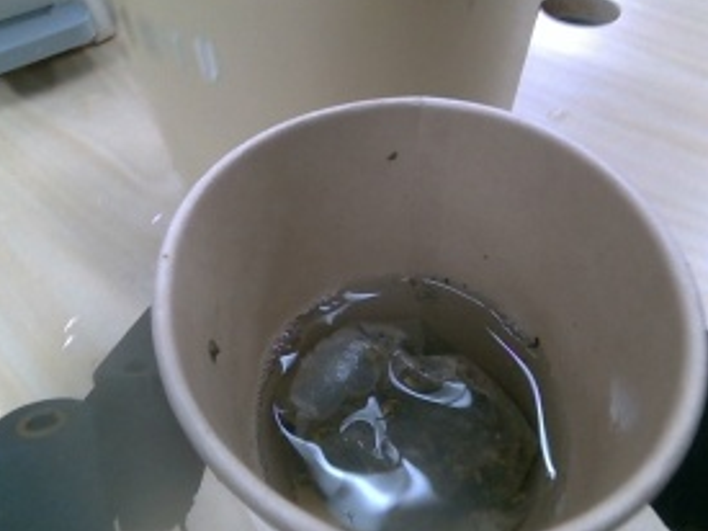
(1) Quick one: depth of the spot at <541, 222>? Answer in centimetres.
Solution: about 9.8 cm
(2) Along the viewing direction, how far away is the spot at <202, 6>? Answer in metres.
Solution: about 0.135 m
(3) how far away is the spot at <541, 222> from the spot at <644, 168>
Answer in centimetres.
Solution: about 19.4 cm
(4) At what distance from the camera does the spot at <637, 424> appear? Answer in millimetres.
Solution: about 74 mm
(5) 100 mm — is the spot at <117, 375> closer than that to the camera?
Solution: yep
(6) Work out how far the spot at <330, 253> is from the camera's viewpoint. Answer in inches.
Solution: about 4.9 in
